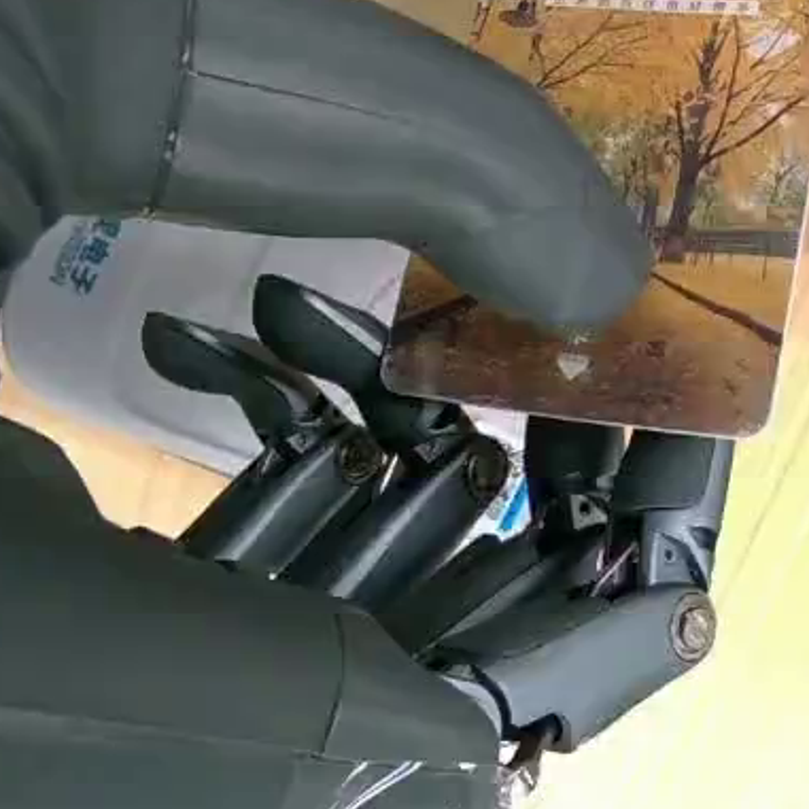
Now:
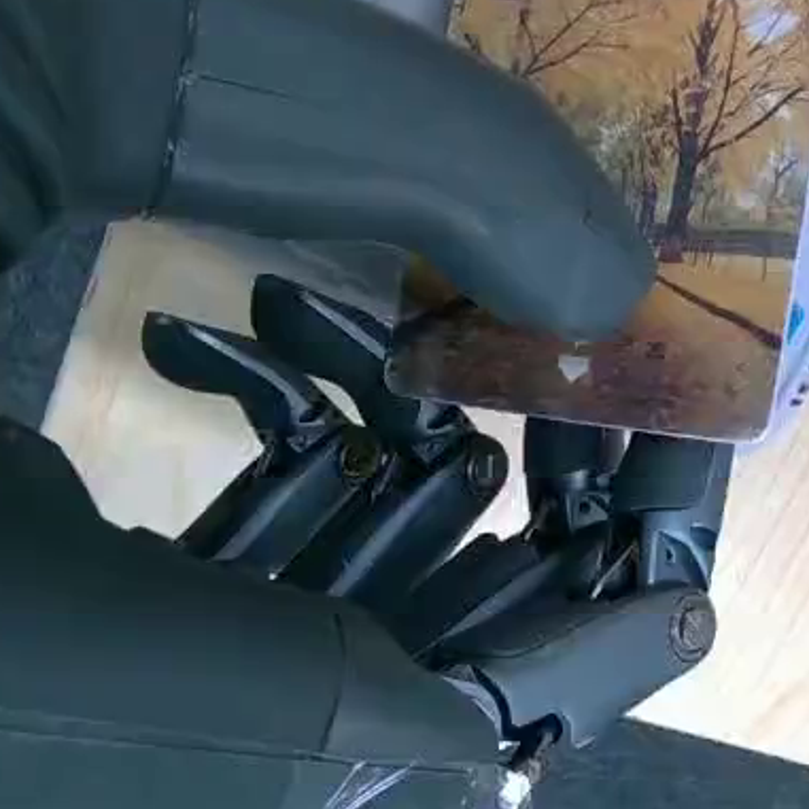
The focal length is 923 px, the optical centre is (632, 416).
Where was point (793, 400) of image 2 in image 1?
hidden
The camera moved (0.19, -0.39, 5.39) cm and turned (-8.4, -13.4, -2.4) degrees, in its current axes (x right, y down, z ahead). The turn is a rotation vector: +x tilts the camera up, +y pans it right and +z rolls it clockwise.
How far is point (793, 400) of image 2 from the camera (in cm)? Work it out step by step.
Same point in image 1: hidden, so can't triangulate
Depth ≈ 19.1 cm
